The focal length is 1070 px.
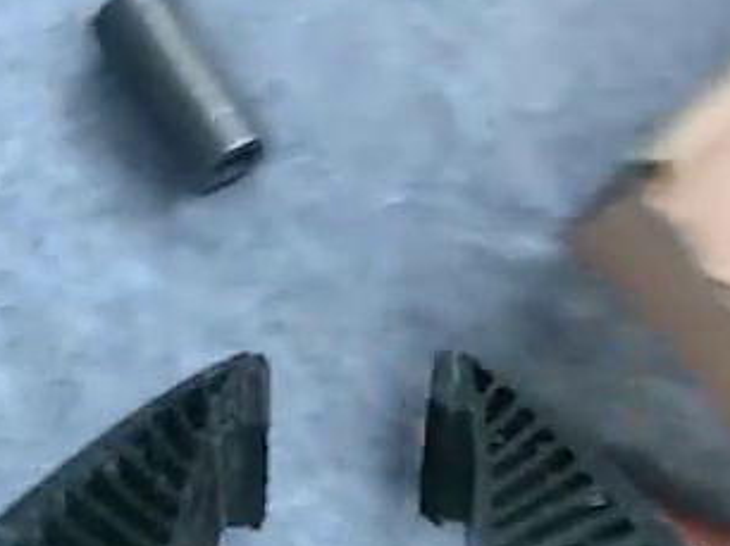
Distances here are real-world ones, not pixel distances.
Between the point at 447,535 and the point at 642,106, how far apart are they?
8.4 centimetres

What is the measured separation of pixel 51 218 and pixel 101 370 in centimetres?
2.8

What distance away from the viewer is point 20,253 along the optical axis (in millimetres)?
186

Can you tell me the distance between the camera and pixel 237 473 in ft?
0.385

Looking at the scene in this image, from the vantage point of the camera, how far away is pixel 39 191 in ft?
0.617

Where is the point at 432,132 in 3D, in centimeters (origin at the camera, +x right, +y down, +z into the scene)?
(1.2, -2.5, 19.3)

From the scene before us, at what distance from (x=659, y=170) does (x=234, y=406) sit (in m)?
0.064

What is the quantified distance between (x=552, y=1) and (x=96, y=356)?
10.5 cm

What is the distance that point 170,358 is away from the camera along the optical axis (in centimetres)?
18.4

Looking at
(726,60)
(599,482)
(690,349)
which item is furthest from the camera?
(726,60)

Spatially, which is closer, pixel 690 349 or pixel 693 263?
pixel 693 263

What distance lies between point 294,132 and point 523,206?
43 millimetres

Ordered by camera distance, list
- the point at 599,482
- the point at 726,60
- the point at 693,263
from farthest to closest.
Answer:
the point at 726,60, the point at 693,263, the point at 599,482

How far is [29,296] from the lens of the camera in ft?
0.606

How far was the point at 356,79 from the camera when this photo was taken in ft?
0.637

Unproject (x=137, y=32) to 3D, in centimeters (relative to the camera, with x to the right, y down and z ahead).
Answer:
(-3.8, -4.0, 17.8)

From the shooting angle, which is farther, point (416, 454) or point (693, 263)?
point (416, 454)

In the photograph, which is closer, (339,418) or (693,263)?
(693,263)

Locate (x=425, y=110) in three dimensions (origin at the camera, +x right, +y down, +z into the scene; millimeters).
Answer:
(11, -29, 193)

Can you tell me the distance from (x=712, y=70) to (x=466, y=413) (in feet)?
0.362

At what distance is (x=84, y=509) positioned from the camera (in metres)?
0.100

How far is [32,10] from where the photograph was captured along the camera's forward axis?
0.637 ft

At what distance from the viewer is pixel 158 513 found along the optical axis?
10.3 cm
